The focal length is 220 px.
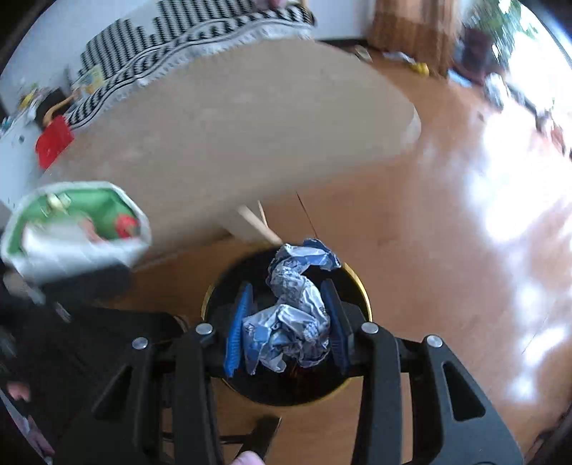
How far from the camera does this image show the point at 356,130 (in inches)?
6.97

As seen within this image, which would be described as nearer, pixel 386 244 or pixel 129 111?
pixel 129 111

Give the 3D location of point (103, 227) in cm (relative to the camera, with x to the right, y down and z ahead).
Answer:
(-9.8, -0.4, 8.7)

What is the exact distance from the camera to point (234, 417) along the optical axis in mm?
429

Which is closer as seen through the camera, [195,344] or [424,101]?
[195,344]

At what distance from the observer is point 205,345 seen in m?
0.071

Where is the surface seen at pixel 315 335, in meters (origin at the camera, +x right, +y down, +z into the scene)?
(0.012, 0.042, 0.085)

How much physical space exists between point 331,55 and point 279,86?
0.516 ft

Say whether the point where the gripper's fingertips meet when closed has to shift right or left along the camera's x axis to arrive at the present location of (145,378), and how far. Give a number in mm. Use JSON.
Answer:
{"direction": "left", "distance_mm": 47}

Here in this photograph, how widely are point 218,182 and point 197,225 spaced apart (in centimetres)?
3.9

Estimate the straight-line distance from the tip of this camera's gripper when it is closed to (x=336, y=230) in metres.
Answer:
0.526

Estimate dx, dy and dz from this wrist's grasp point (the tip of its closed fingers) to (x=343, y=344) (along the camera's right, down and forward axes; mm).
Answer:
(19, 4, -57)

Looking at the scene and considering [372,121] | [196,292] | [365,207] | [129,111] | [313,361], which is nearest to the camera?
[313,361]

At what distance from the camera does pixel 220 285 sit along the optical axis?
32.6 cm

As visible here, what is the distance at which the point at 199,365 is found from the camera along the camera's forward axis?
0.193 ft

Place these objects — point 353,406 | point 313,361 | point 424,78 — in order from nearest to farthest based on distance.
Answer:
1. point 313,361
2. point 353,406
3. point 424,78

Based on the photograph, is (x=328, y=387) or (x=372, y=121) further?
(x=328, y=387)

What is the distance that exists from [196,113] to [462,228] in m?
0.812

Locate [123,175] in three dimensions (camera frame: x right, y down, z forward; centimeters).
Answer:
(-19.4, -7.0, 20.0)

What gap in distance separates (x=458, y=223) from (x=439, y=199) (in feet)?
0.366

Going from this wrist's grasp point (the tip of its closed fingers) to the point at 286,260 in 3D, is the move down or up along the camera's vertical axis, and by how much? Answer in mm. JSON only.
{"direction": "up", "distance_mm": 22}

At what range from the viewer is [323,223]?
649 mm

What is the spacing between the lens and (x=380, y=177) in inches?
27.70

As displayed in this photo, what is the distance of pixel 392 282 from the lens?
548mm

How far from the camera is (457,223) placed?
0.595 metres

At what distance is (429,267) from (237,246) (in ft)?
1.881

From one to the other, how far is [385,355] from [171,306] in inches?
25.02
